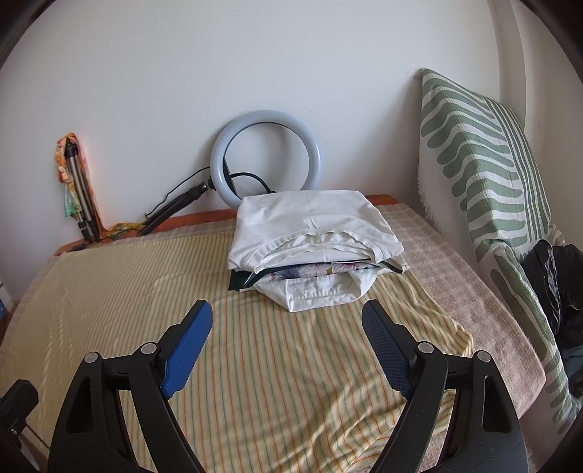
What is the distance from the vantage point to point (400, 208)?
1.747ft

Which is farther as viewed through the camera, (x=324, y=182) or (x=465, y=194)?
(x=324, y=182)

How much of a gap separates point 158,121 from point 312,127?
0.373 m

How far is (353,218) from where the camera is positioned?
36.1 cm

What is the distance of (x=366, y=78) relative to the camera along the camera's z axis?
1.383 ft

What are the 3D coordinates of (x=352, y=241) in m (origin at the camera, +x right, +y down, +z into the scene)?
(0.097, 0.000, 0.325)

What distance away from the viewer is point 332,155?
0.535m

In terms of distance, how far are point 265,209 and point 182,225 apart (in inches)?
10.08

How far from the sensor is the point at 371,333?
0.095 meters

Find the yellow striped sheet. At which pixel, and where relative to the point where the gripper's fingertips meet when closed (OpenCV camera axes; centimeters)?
[255, 364], offset (-3.8, 10.6, 9.9)

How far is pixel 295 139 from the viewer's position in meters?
0.494

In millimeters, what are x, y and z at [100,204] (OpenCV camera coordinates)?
(-552, -109, 482)

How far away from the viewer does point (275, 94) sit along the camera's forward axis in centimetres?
43.0

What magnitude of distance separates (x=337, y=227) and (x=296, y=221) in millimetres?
66

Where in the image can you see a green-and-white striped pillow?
[485,164]

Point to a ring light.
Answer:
[266, 156]

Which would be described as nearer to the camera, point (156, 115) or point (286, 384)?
point (286, 384)

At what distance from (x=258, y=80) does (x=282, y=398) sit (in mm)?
569

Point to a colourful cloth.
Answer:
[62,161]

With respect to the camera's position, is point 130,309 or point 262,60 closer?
point 130,309

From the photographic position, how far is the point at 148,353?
0.207ft
